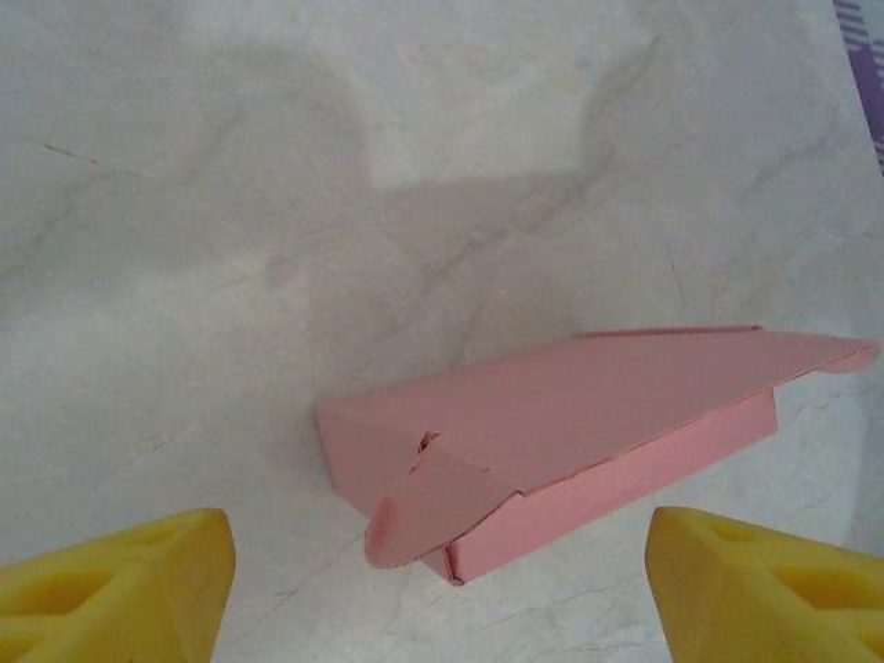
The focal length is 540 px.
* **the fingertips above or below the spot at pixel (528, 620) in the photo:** Above
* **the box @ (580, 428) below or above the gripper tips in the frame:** Above
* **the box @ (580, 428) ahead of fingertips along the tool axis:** 4.9cm
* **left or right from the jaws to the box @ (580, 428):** Right
